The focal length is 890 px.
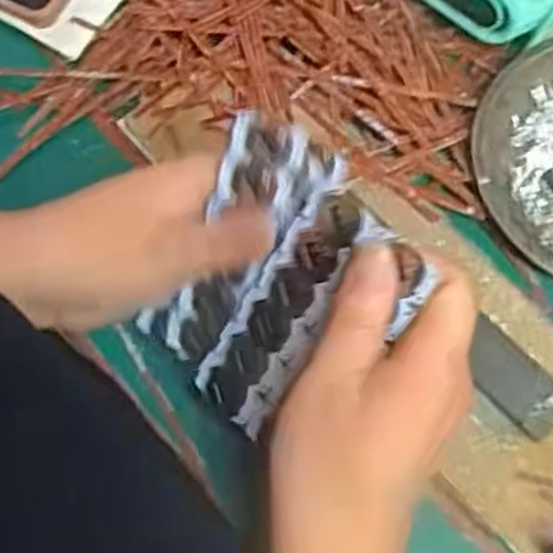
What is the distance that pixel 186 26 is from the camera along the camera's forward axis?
0.483 m

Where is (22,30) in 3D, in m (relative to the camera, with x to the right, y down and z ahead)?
(-0.146, -0.141, 0.497)

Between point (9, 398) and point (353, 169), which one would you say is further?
point (353, 169)

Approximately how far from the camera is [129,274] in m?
0.354

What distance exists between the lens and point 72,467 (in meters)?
0.348

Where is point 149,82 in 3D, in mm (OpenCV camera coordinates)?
(-70, -107, 481)

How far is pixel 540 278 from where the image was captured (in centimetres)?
44.7

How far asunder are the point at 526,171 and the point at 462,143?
36 mm

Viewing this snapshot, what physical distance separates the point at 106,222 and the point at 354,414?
0.124m

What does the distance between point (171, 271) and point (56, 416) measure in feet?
0.227

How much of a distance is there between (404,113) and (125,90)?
153mm

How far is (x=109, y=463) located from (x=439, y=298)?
14.0cm

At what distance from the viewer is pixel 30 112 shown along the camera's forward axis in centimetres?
49.0

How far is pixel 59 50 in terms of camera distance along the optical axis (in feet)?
1.643

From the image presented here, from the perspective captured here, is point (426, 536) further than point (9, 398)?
Yes

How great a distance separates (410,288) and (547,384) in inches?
4.15

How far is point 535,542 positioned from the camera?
0.404 meters

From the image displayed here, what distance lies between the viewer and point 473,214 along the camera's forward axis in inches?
17.73

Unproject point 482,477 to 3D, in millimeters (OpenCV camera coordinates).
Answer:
(92, 89, 412)

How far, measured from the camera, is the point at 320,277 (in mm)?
351
